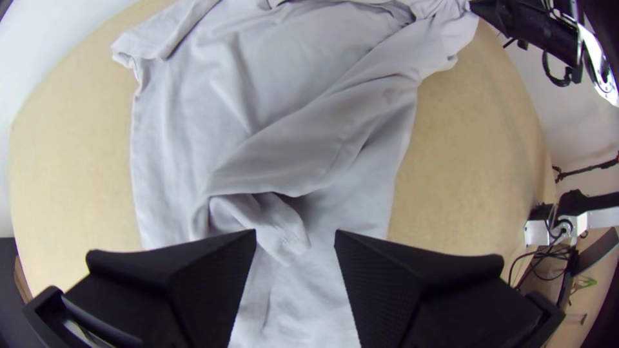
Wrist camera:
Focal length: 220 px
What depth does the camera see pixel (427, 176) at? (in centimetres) 22.1 centimetres from the camera.
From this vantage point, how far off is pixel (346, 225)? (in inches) It's about 7.8 inches away.
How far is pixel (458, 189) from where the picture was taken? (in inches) Estimated at 8.9 inches.
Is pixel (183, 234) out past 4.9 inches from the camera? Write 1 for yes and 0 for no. 1
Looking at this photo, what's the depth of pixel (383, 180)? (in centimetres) Around 19.9 centimetres.
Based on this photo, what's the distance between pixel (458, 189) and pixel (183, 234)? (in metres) roughly 0.314 metres
